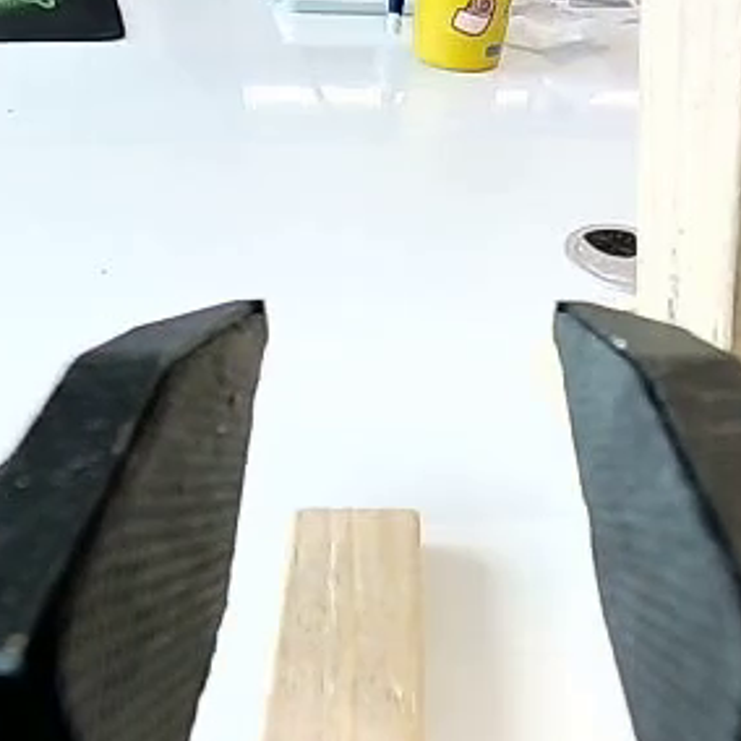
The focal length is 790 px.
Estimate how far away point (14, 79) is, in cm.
48.2
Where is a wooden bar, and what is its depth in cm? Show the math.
Pixel: (345, 710)
Edges: (275, 674), (421, 674)
Apparent size = 421 - 275 = 146 px
True size: about 3.3 cm
Distance = focal length * true size / apparent size = 790 * 3.3 / 146 = 17.9 cm
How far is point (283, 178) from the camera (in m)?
0.409
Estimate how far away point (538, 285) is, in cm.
34.9
